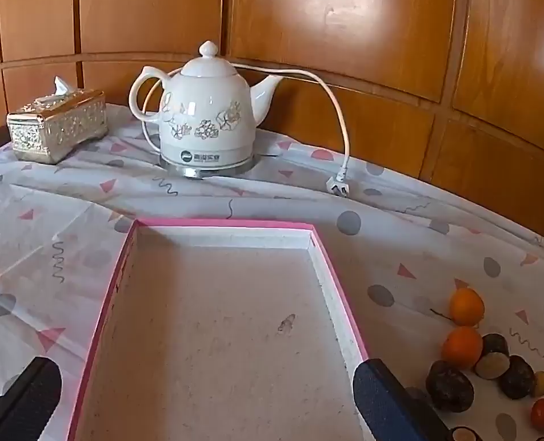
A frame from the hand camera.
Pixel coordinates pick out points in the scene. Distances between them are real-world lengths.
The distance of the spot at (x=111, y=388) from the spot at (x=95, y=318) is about 74 mm.
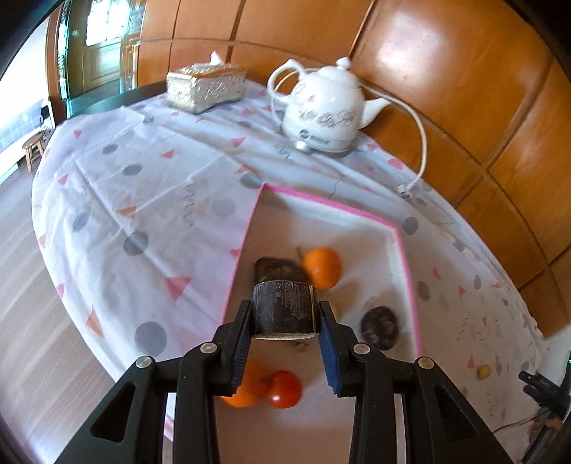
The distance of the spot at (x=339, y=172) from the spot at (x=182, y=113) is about 353 mm.
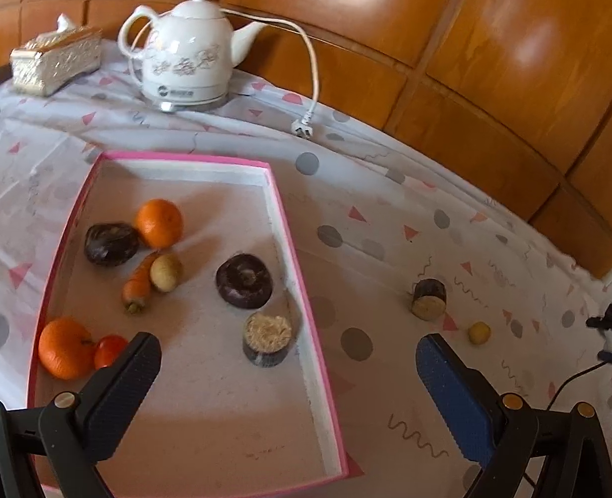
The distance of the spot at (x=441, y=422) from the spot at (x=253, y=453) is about 165 mm.
